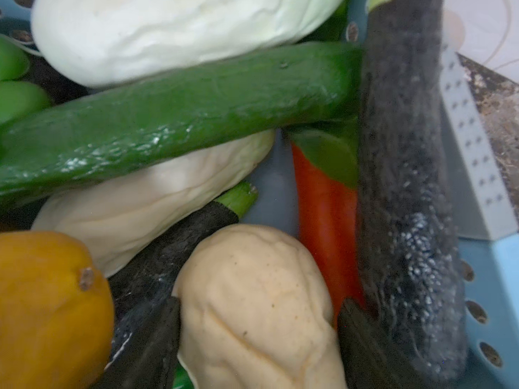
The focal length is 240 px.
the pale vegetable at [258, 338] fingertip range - 1.8 centimeters
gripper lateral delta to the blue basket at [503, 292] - right 8.1 centimeters
